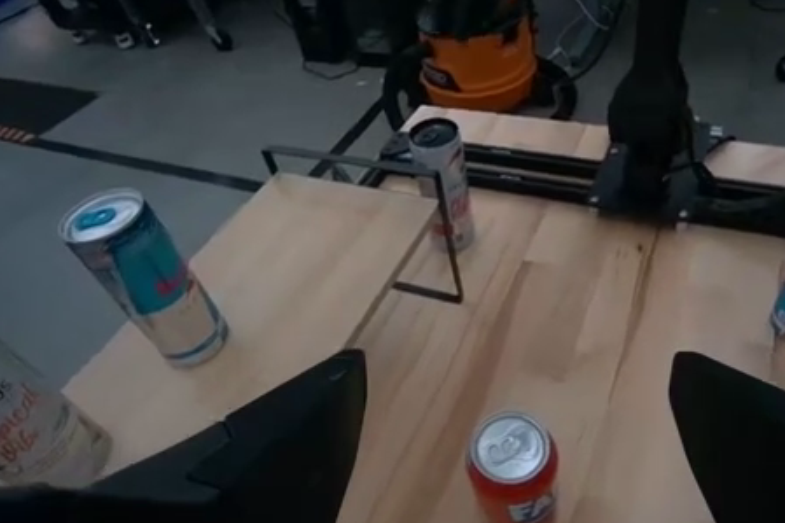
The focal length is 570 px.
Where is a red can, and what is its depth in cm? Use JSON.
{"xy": [513, 452], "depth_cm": 38.4}
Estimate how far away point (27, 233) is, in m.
2.383
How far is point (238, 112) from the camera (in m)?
2.889
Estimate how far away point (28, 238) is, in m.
2.352
